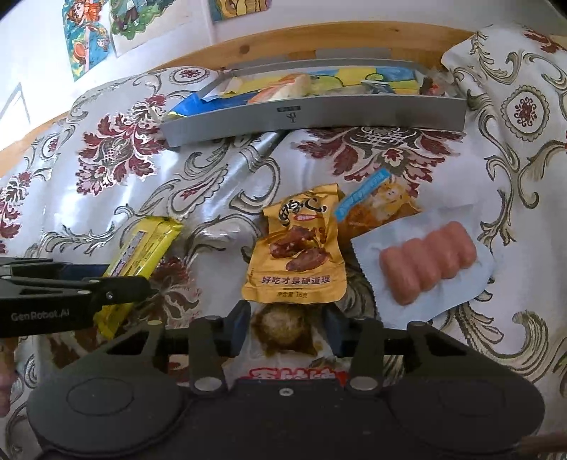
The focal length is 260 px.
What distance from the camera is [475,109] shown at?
201 mm

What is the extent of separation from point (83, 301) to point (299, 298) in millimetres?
111

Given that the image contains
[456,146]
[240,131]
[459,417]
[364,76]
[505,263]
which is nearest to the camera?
[459,417]

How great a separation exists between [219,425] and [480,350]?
129 millimetres

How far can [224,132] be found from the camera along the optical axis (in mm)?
277

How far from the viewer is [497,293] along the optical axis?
12.5cm

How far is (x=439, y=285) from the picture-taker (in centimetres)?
13.7

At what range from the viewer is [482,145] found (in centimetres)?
17.4

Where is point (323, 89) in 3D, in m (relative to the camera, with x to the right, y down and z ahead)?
(0.054, -0.231, 0.345)

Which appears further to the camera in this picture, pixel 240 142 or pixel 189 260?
pixel 240 142

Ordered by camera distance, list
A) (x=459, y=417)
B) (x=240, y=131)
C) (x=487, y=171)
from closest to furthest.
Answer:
(x=459, y=417), (x=487, y=171), (x=240, y=131)

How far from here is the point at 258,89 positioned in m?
0.401

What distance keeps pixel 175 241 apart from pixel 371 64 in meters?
0.432

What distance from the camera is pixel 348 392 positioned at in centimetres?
5.3

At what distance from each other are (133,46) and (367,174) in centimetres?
70.6

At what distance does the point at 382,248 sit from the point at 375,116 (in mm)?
148

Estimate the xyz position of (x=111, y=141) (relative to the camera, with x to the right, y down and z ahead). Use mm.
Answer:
(-257, -152, 306)

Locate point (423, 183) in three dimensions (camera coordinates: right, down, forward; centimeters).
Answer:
(10.5, -4.6, 18.1)

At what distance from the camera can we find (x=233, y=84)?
16.76 inches

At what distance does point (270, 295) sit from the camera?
13.5 centimetres

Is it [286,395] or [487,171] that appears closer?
[286,395]

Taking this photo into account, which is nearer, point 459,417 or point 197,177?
point 459,417

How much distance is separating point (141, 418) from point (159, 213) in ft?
0.721
